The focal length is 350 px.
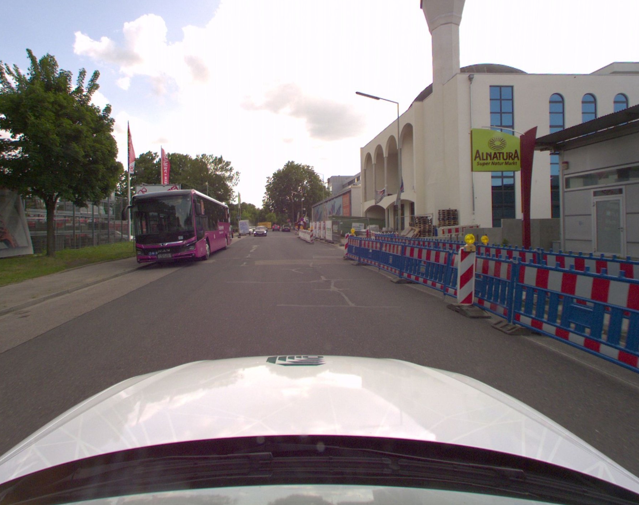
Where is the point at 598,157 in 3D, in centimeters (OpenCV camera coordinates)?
(1047, -359, 1392)

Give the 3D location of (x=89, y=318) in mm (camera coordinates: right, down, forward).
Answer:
(-3972, 1130, 5784)

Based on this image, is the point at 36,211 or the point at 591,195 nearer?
the point at 591,195

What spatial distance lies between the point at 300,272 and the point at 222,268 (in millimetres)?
3013

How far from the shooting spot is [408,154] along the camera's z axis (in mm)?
36052

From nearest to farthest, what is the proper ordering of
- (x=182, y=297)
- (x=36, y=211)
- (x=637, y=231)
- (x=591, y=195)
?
1. (x=182, y=297)
2. (x=637, y=231)
3. (x=591, y=195)
4. (x=36, y=211)

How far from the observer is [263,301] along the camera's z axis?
6942 mm

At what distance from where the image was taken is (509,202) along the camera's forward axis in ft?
82.9

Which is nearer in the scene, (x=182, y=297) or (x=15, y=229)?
(x=182, y=297)

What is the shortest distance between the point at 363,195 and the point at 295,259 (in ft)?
110

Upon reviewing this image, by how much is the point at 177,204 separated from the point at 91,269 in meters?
4.04

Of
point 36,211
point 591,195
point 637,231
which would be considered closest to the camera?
point 637,231

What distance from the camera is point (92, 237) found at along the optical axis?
24143 mm

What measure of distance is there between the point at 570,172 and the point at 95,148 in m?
20.4

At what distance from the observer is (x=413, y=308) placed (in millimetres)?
6575

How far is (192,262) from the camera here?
15.1 metres

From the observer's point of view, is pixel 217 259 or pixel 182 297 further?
pixel 217 259

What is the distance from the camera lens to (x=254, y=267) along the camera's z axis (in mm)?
12351

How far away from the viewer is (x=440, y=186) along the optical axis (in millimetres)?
26386

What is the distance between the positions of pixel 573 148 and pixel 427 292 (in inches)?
453

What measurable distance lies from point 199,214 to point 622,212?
16.2 m

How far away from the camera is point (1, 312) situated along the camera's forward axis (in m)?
6.66

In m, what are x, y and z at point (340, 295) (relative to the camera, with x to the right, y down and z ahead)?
(0.39, 0.89, 7.56)
